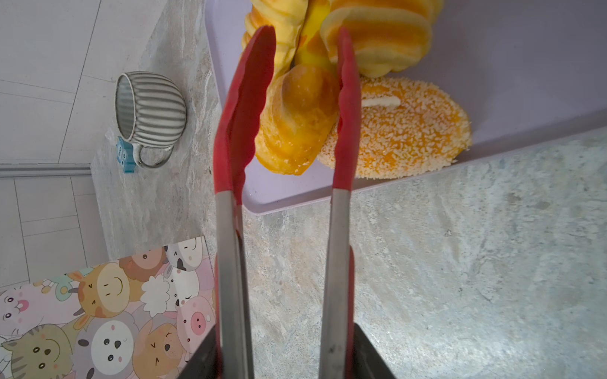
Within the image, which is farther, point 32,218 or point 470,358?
point 32,218

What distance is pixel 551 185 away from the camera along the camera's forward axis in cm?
15.7

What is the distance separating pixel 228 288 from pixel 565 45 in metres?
0.21

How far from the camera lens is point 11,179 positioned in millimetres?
626

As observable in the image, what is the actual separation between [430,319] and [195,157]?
0.35 meters

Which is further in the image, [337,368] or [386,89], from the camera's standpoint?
[386,89]

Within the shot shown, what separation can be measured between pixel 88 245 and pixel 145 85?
0.66 m

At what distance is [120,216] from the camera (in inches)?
23.35

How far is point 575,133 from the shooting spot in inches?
5.75

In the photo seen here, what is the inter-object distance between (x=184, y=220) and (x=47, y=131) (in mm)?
492

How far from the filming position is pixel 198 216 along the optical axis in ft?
1.26

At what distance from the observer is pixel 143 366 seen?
0.884ft

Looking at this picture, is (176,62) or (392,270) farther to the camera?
(176,62)

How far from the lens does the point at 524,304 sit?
16.6cm

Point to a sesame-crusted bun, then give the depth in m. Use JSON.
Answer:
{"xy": [411, 133], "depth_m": 0.152}

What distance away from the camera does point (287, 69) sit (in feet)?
0.68

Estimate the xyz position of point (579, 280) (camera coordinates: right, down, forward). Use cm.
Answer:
(15.5, 4.8, 15.3)

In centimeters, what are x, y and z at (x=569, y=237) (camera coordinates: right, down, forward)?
(15.0, 2.5, 15.4)
